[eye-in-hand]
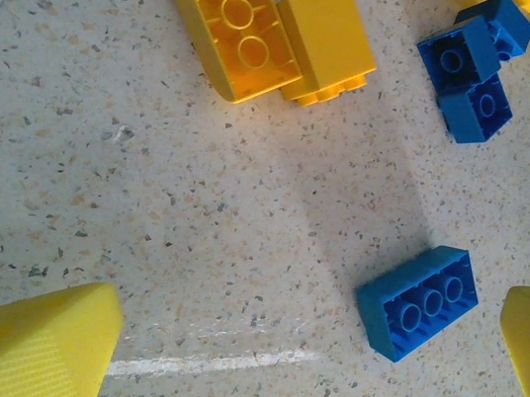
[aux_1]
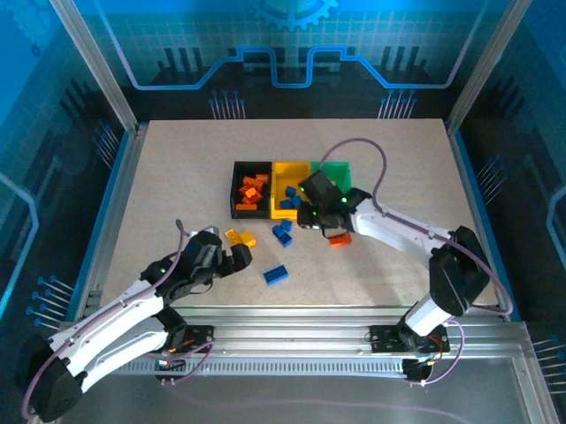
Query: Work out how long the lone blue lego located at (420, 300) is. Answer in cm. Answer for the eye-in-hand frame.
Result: Approximately 6.7 cm
